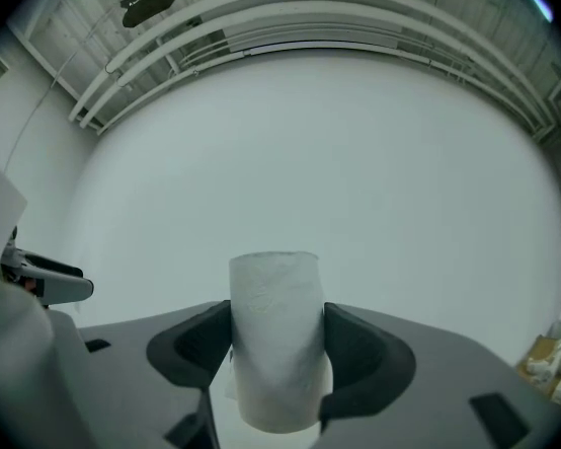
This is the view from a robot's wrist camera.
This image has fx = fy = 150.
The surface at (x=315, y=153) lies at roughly 42.6 centimetres from the camera.
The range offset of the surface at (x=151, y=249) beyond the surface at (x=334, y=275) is 9.2 centimetres.
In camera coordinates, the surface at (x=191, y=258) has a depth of 37.3 centimetres.
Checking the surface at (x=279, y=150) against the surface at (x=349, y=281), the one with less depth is the surface at (x=349, y=281).
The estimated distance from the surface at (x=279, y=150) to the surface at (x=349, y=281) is 40.9 centimetres.
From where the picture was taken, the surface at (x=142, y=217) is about 45.7 centimetres away.
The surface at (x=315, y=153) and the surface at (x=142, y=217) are 64.2 centimetres apart.
